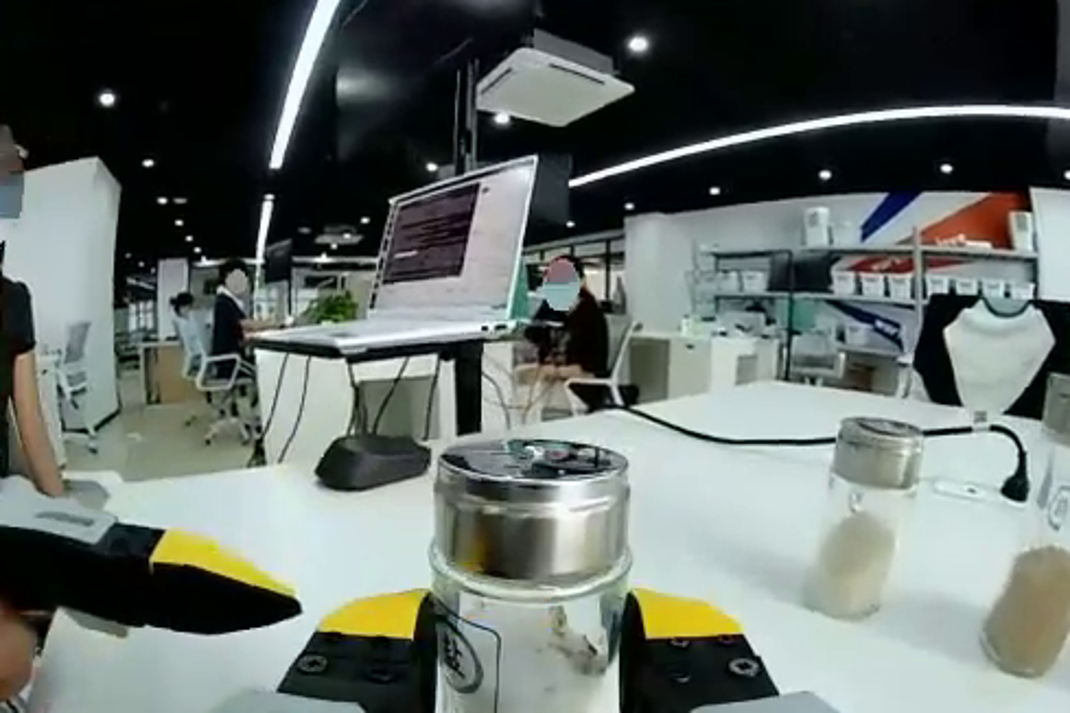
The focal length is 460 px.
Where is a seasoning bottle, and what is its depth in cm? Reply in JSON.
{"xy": [876, 462], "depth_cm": 14.9}
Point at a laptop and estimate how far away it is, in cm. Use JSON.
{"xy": [449, 272], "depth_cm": 65.8}
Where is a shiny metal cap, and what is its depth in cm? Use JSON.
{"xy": [530, 512], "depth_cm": 8.5}
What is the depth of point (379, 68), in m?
0.645
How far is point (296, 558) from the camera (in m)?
0.223
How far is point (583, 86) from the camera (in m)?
2.626
